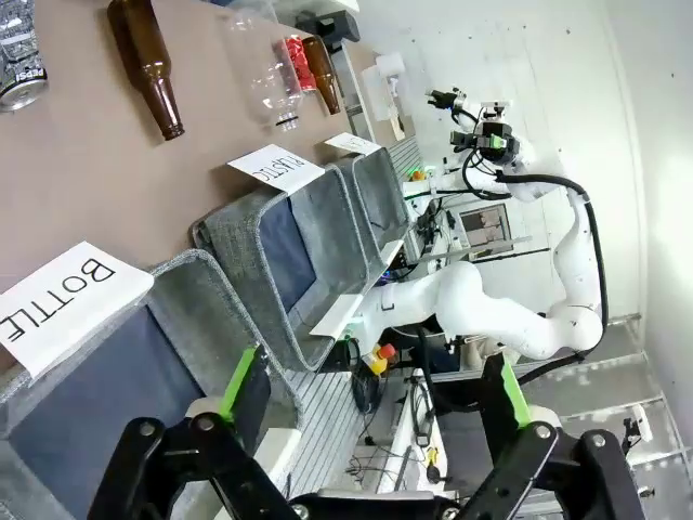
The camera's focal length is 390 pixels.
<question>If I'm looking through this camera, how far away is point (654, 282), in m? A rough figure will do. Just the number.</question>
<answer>2.90</answer>
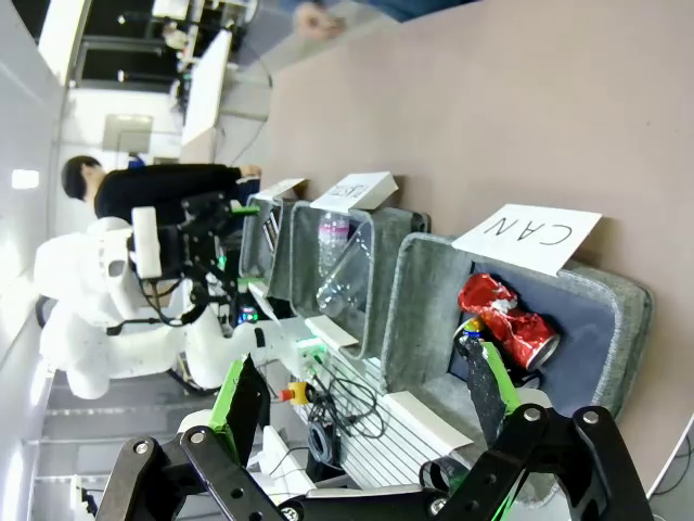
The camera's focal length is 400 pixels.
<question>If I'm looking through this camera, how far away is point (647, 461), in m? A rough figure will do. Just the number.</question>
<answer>0.26</answer>
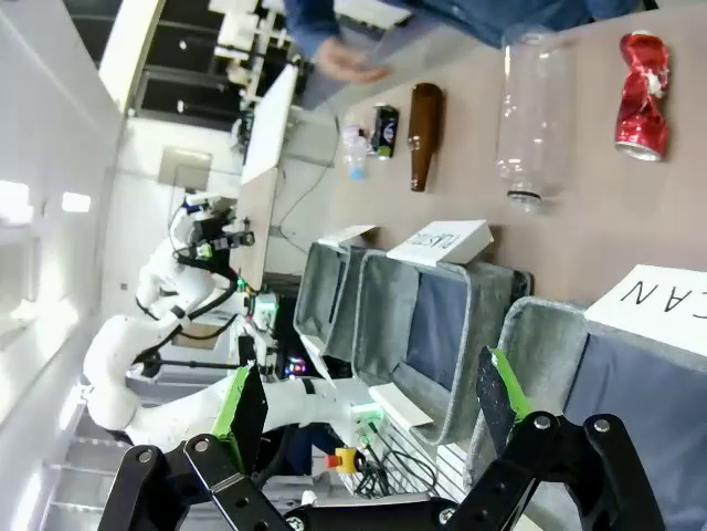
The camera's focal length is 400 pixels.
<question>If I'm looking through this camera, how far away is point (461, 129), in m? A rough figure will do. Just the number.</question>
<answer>0.57</answer>
